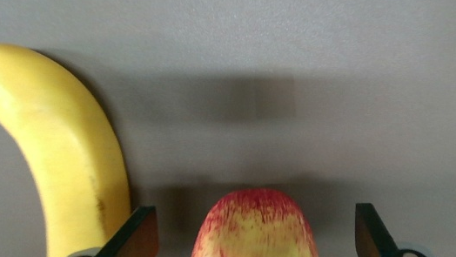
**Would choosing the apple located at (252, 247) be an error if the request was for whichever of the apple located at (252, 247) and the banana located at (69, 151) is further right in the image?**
no

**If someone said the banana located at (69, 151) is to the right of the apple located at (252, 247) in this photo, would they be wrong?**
yes

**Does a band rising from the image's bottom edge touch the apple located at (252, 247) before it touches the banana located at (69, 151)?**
yes

